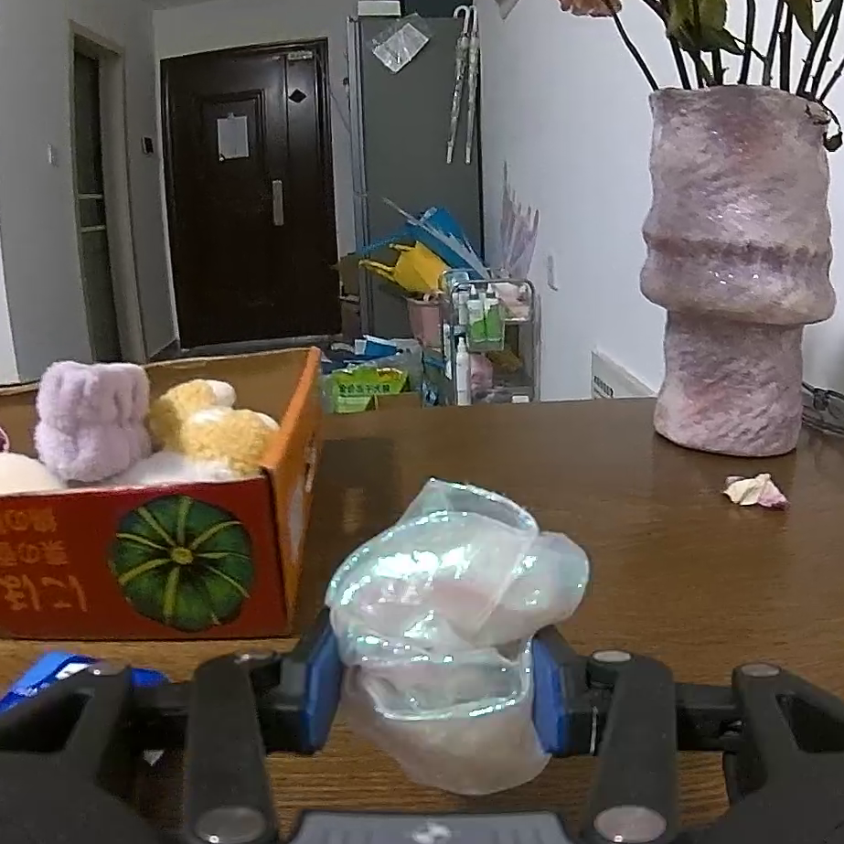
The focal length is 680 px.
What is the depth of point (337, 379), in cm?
268.1
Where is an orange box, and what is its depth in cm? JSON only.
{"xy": [27, 566], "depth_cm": 24.1}
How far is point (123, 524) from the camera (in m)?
0.238
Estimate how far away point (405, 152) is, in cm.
274.0
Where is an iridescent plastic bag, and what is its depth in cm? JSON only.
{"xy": [439, 607], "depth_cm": 12.5}
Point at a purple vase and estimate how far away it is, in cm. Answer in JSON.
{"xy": [739, 228], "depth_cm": 36.4}
